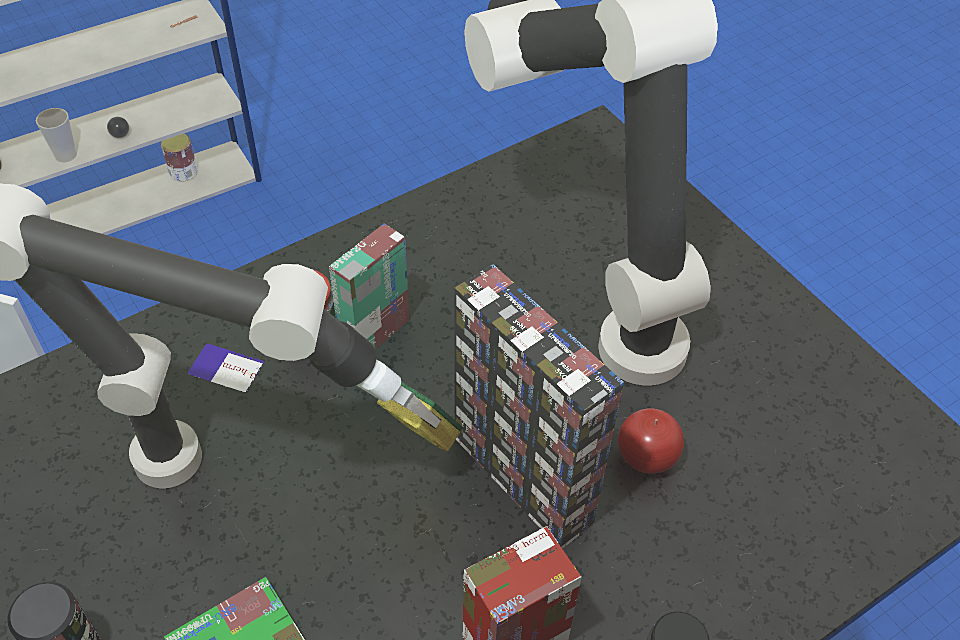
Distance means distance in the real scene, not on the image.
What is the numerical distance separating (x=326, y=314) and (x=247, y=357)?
0.43 meters

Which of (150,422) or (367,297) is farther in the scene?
(367,297)

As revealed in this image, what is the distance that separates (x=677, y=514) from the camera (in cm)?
130.7

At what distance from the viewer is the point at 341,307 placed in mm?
1371

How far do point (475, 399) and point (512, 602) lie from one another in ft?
0.89

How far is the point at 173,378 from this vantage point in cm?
141.8

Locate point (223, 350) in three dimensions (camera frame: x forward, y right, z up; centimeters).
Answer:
(144.7, -34.4, -4.1)

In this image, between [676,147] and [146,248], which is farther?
[676,147]

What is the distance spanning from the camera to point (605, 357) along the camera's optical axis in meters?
1.43

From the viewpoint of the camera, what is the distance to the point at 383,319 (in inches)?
56.19

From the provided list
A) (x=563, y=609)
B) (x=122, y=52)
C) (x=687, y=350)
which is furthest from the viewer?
(x=122, y=52)

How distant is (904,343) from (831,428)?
127.3 cm

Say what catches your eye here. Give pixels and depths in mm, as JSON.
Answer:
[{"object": "sponge", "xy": [416, 422], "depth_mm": 1169}]

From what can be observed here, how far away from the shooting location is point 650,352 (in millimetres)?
1406

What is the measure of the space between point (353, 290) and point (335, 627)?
399mm

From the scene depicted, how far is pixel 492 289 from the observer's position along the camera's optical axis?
113.7 centimetres

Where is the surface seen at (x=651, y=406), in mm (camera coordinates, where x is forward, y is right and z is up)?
(1405, 223, -113)

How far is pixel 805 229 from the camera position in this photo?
9.062 feet
